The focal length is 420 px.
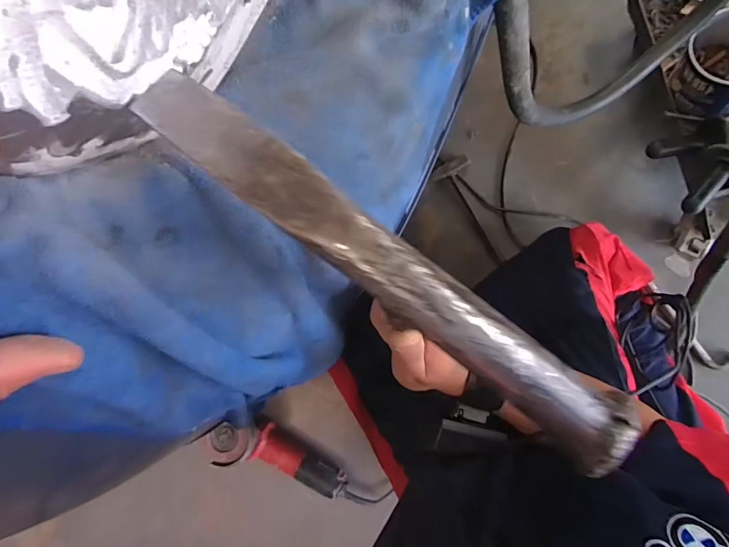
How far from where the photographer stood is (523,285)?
585mm

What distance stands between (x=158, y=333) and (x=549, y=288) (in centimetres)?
51.2

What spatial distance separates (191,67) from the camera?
20.0 centimetres

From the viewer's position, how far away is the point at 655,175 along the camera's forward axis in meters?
0.783

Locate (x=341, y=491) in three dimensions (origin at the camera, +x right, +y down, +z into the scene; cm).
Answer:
(-4.2, 41.6, 80.0)

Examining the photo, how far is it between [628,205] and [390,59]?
789 mm

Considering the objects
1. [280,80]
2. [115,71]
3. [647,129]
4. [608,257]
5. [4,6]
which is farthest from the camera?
[647,129]

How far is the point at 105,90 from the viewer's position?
0.169 meters

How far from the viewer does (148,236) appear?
0.650 ft

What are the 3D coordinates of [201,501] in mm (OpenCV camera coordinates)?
(-373, 526, 993)

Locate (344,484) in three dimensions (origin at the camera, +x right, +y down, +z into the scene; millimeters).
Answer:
(-36, 412, 818)

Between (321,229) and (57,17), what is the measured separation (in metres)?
0.112

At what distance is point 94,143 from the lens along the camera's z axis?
179 mm

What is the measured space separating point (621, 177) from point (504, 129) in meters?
0.261

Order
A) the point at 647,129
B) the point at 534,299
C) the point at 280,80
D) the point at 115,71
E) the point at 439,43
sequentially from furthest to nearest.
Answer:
the point at 647,129 → the point at 534,299 → the point at 439,43 → the point at 280,80 → the point at 115,71

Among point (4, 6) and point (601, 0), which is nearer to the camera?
point (4, 6)

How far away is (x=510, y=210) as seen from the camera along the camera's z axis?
0.845 m

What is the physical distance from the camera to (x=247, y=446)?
2.611ft

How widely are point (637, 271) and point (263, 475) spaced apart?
0.835 meters

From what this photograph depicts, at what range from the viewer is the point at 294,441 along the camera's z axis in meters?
0.835

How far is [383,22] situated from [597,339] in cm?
48.6

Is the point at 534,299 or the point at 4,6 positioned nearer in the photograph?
the point at 4,6

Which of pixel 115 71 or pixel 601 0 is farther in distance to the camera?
pixel 601 0
